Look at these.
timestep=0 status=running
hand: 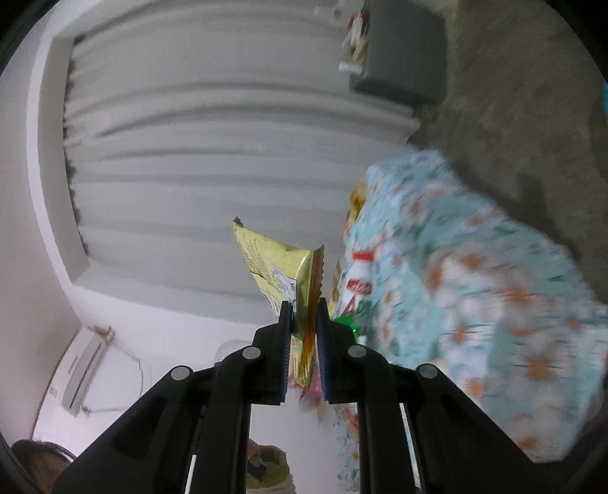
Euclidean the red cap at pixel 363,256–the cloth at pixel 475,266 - 251mm
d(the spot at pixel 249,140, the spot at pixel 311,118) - 340mm
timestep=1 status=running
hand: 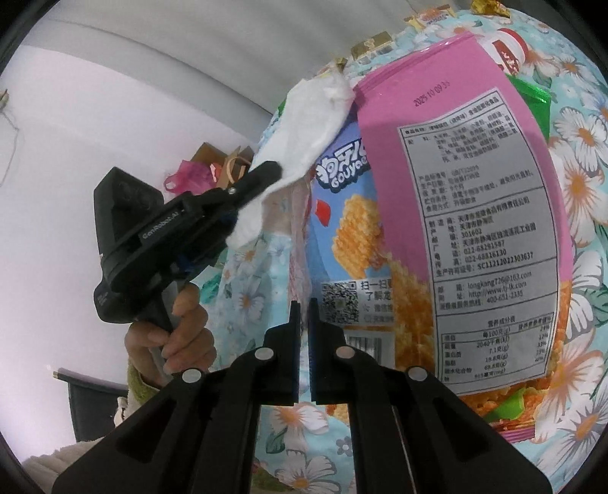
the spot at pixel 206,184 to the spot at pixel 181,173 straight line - 143mm
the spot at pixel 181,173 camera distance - 966mm
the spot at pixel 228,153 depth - 1112mm
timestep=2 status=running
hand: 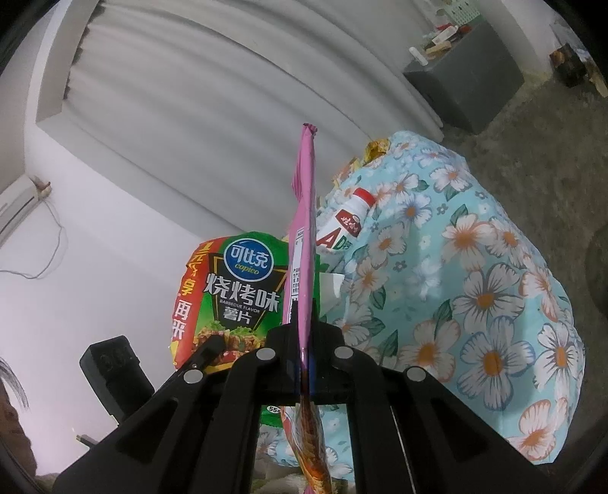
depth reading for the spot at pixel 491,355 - 121mm
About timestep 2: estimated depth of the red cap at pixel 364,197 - 359mm
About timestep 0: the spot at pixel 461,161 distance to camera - 694mm
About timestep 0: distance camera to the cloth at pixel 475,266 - 164mm
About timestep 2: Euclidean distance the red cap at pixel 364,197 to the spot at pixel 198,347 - 312mm
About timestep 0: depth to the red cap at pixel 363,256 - 411mm
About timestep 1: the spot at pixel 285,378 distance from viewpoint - 72mm
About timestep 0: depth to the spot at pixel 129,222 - 1174mm
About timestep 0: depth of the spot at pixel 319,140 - 1114mm
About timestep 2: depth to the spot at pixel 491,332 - 130mm
